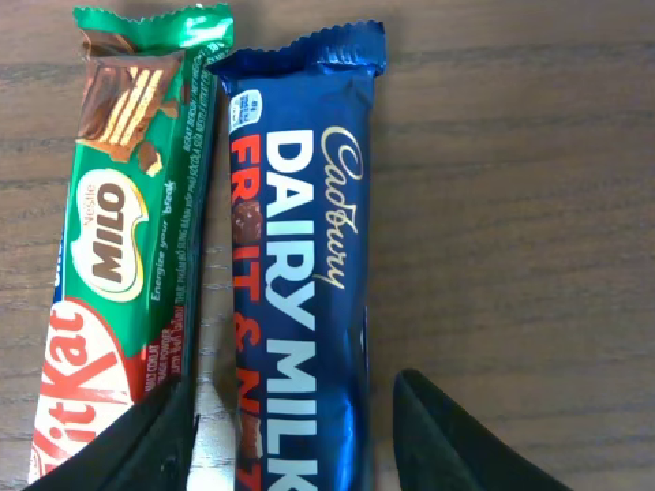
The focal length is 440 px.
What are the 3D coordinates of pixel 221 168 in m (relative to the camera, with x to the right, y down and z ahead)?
(-0.027, -0.019, 0.109)

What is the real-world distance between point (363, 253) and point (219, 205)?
0.131 ft

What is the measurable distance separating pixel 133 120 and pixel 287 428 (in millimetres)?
70

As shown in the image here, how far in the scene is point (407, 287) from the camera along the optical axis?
0.350 feet

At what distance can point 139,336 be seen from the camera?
0.087 meters

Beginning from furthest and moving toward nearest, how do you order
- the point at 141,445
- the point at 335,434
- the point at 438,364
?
the point at 438,364 → the point at 335,434 → the point at 141,445

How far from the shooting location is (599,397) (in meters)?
0.104

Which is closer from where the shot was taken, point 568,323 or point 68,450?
point 68,450

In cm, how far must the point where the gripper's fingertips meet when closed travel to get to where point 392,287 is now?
3.6

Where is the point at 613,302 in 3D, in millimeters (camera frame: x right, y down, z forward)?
(64, 13, 106)

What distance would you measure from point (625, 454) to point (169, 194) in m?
0.115

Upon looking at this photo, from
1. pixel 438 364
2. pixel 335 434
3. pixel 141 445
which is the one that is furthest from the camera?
pixel 438 364

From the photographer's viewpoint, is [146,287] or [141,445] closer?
[141,445]

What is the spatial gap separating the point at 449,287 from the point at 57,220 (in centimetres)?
10.0

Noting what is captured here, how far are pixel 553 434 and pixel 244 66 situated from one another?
10.7 centimetres

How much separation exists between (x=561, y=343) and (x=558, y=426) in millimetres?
19

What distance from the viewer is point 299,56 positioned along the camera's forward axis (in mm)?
94

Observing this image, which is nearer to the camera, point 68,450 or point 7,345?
point 68,450

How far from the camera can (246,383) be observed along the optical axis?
87mm

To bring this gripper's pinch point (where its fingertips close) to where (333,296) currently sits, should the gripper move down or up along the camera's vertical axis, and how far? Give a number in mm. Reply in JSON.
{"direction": "up", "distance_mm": 24}

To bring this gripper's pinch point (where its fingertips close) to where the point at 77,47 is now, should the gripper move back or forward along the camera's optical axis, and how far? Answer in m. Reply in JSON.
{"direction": "forward", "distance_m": 0.018}

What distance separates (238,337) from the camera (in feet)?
0.293

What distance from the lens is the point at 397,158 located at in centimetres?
10.9

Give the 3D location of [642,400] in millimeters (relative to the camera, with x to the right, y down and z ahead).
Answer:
(69, 34, 104)

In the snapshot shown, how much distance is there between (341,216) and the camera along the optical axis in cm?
8.8

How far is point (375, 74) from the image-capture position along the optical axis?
0.098 m

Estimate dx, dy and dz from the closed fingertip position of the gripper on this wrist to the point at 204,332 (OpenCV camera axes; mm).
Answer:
(-21, -13, 12)
